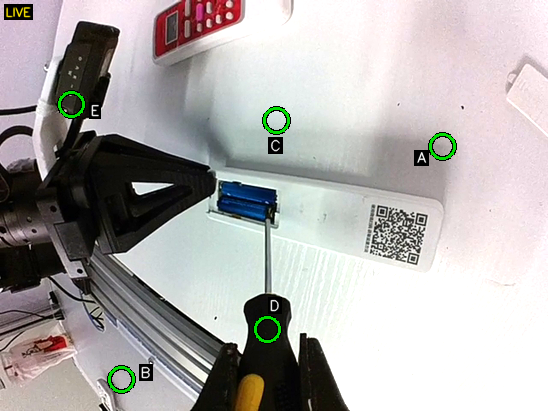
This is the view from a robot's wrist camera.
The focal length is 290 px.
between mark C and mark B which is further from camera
mark B
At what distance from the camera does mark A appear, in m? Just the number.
0.131
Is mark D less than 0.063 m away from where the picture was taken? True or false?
false
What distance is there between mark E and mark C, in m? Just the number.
0.125
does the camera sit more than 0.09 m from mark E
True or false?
true
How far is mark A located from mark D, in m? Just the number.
0.121
